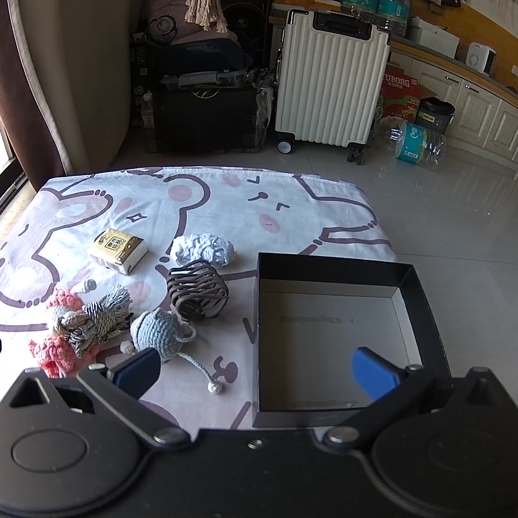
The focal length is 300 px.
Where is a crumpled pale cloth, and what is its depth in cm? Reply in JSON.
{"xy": [203, 248], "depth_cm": 36.7}
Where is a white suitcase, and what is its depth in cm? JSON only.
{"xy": [330, 80], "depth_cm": 79.7}
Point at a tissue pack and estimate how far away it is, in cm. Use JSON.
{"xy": [117, 248], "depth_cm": 37.6}
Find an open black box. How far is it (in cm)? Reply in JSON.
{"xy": [336, 267], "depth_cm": 34.3}
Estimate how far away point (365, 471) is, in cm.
4.4
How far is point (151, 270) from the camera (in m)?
0.387
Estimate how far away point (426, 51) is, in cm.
98.1
